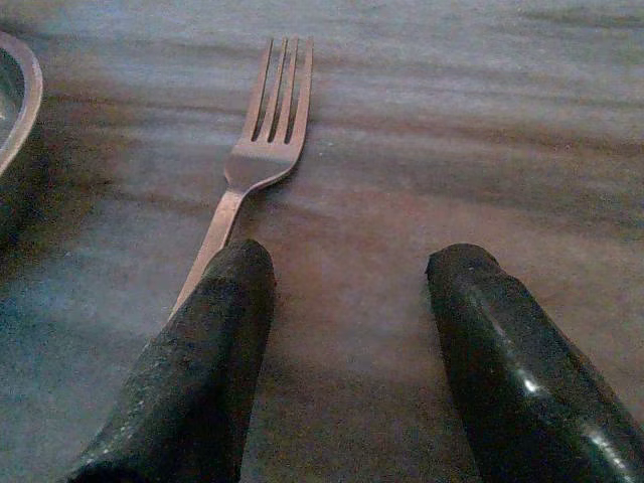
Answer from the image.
> Work out how far the spot at pixel (33, 137) is from the spot at pixel (417, 457). Use millimeters. A rough figure will do.
125 mm
> Work out how far the spot at pixel (578, 324) is from the spot at pixel (116, 321). Use millimeters. A rough figure will do.
111 mm
> Work out how far the spot at pixel (333, 330) is from the spot at pixel (237, 25). Use millimeters. A rough figure will do.
145 mm
> Does the spot at pixel (578, 324) lie farther from the camera than the spot at pixel (33, 137)? (Y/N)
N
